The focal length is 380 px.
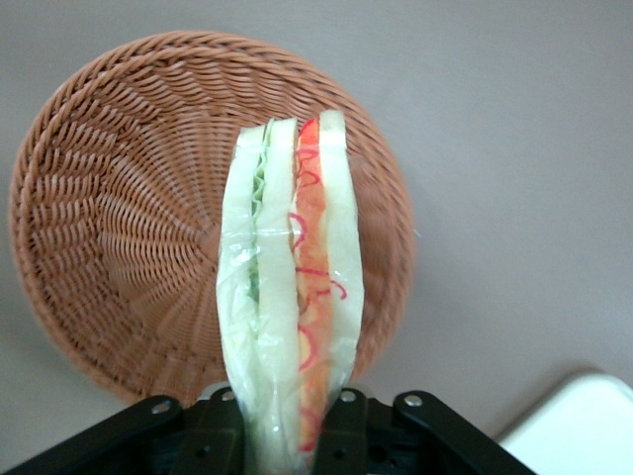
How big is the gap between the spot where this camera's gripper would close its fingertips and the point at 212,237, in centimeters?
17.6

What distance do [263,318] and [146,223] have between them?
0.239 metres

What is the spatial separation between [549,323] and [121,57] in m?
0.385

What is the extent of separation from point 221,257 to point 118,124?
0.226 m

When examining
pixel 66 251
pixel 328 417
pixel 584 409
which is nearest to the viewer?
pixel 328 417

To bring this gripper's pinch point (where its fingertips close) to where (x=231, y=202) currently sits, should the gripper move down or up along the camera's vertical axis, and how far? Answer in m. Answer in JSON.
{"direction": "up", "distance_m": 0.066}

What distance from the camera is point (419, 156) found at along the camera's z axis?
0.301 metres

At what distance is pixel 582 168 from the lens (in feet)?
0.969

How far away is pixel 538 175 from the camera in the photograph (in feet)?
0.980

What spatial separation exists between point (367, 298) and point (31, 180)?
0.843 ft

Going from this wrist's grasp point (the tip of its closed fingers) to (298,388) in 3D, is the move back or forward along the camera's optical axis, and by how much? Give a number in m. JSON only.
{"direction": "back", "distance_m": 0.060}

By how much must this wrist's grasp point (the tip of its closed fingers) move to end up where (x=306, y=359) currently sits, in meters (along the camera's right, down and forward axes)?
(0.009, -0.020, -0.057)

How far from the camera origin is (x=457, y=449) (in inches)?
3.61

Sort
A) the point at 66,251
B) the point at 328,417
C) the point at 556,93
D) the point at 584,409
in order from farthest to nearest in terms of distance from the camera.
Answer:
the point at 584,409 → the point at 66,251 → the point at 556,93 → the point at 328,417

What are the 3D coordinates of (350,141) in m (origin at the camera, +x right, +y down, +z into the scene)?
(0.021, -0.068, 0.255)

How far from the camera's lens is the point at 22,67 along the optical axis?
12.07 inches

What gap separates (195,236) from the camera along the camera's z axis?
1.027ft

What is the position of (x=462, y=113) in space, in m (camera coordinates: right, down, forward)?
(0.109, -0.099, 0.292)

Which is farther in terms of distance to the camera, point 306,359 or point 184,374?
point 184,374

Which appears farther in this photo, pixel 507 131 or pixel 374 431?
pixel 507 131

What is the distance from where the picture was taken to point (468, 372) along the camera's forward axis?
0.342m

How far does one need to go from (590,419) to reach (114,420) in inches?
15.58

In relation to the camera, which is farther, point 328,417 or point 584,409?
point 584,409

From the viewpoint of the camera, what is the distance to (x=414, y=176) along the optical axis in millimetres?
305

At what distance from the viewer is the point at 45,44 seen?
30.1 cm

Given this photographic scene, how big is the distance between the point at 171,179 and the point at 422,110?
0.668ft

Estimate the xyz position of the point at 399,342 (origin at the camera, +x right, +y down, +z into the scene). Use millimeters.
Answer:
(71, 89, 340)
